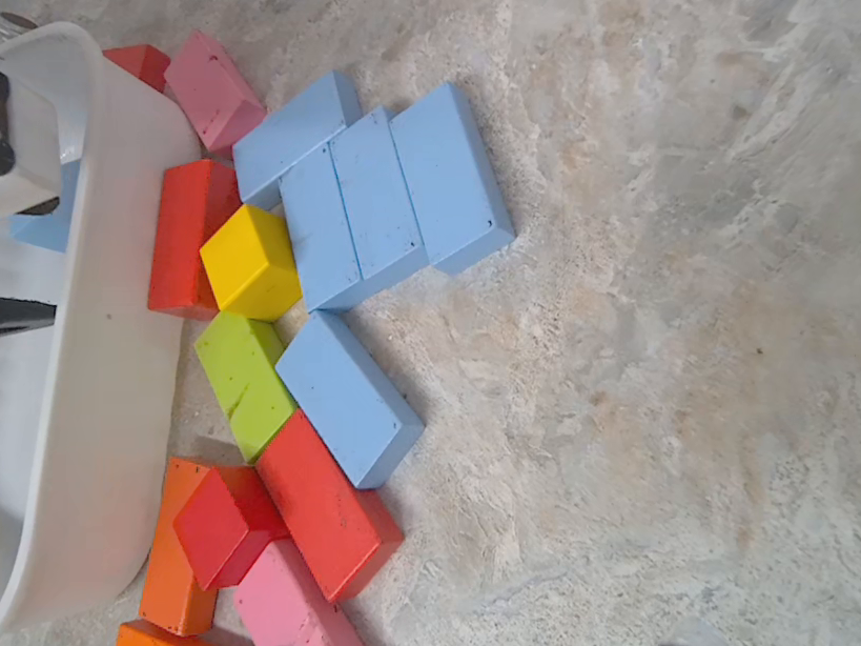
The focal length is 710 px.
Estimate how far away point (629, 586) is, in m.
0.21
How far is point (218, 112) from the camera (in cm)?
33.4
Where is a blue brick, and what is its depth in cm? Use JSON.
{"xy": [460, 208], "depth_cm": 25.4}
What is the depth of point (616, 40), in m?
0.25
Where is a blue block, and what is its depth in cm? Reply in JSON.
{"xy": [363, 419], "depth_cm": 25.7}
